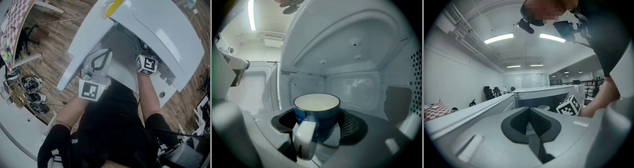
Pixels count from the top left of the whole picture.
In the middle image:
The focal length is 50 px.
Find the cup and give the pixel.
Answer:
(316,103)

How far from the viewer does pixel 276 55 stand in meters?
2.10

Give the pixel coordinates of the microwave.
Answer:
[353,43]
